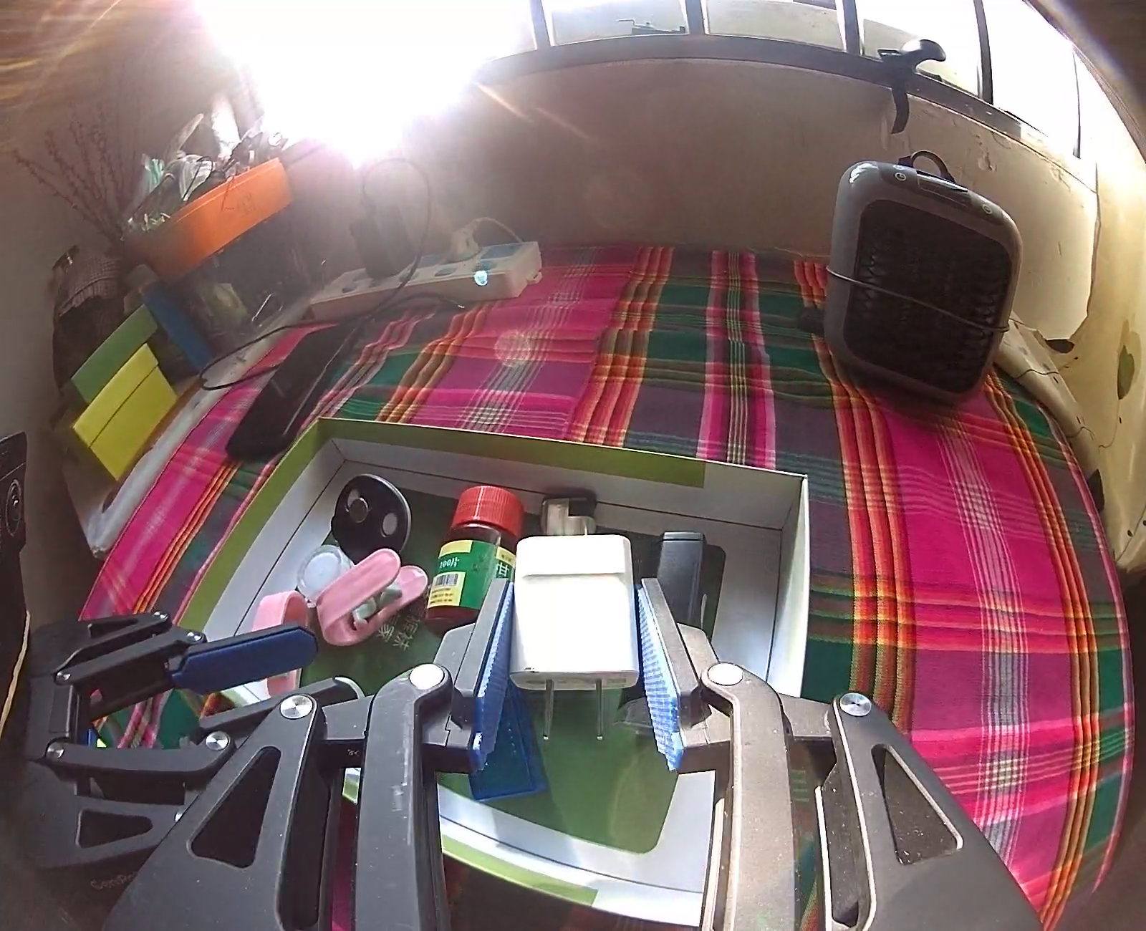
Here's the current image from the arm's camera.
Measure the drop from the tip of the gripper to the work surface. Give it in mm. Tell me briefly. The drop is 34 mm.
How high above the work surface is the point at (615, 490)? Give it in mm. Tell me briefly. It's 17 mm up.
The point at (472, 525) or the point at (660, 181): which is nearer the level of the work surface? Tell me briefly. It's the point at (472, 525).
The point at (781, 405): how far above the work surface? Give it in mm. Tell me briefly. It's 0 mm up.
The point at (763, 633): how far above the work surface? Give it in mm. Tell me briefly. It's 0 mm up.
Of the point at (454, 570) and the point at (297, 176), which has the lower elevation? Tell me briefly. The point at (454, 570) is lower.
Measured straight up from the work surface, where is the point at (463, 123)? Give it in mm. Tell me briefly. Its height is 154 mm.
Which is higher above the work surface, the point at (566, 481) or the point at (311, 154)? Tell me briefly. The point at (311, 154) is higher.
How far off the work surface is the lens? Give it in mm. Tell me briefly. It's 155 mm up.
